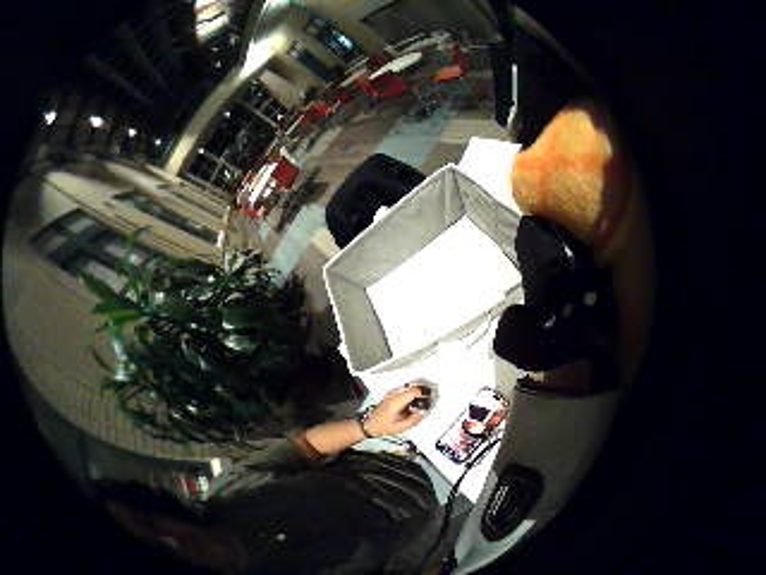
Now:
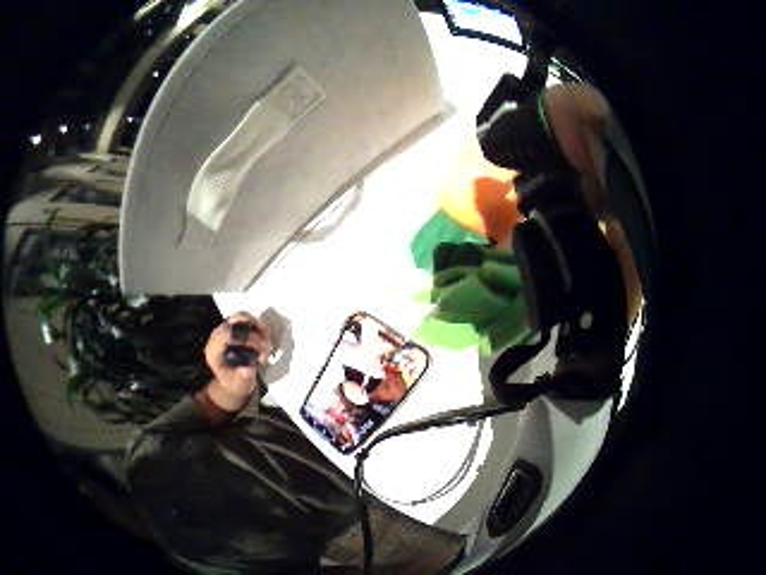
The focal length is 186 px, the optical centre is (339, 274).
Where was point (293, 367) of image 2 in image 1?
[431, 415]
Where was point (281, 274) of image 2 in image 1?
[434, 360]
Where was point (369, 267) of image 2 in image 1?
[491, 363]
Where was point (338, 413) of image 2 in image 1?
[463, 437]
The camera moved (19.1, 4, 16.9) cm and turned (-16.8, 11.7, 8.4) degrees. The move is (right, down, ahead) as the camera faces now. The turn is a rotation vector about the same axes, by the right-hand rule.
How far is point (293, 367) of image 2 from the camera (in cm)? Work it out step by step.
Same point in image 1: (431, 415)
Lens distortion: too large to triangulate
Estimated depth ≈ 19.2 cm
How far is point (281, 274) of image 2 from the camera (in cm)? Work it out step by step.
Same point in image 1: (434, 360)
Lens distortion: too large to triangulate
Estimated depth ≈ 20.5 cm
